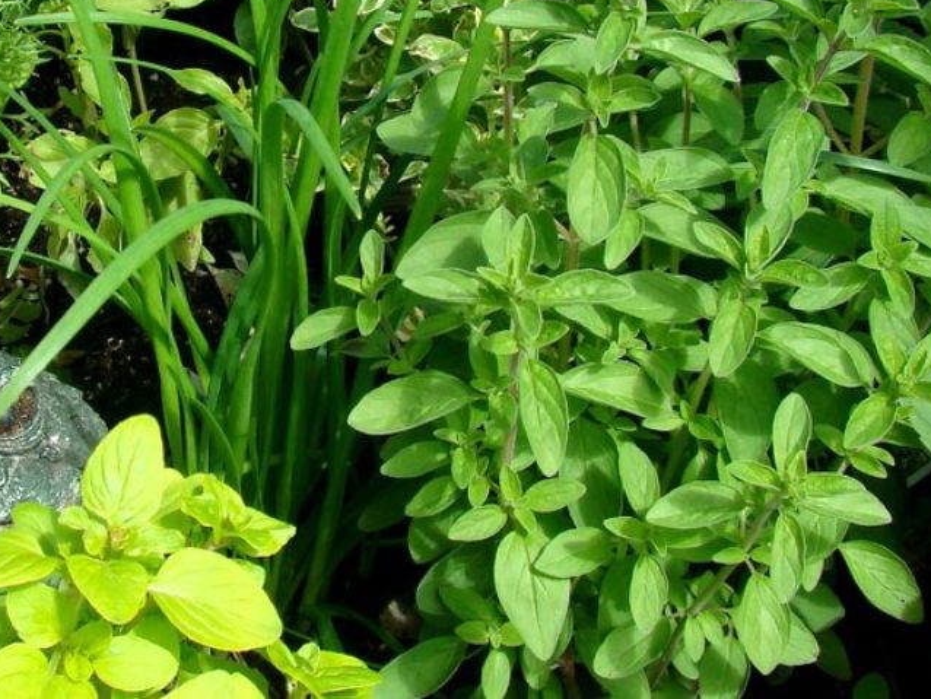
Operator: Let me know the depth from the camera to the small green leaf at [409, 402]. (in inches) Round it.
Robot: 24
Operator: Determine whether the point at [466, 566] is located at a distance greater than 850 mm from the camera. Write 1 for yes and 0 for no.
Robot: 0
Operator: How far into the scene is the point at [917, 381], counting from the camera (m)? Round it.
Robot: 0.59
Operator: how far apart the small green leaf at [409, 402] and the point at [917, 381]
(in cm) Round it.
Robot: 14
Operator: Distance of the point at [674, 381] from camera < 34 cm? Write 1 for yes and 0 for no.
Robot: 0
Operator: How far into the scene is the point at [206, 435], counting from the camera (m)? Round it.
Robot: 0.69
